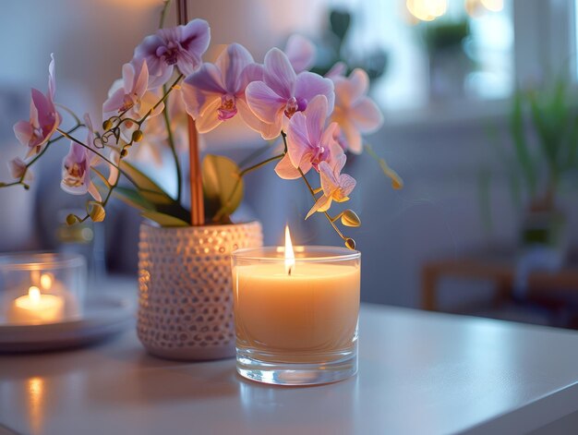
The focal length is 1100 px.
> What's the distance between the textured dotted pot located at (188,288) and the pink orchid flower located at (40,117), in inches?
approximately 6.6 inches
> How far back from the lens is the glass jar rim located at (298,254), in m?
approximately 0.809 metres
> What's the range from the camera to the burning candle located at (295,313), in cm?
approximately 74.5 centimetres
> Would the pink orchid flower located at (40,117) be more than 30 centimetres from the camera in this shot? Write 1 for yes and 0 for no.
1
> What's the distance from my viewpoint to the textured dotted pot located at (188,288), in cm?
approximately 81.7 centimetres
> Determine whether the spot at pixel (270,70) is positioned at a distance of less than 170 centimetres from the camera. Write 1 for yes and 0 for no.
1
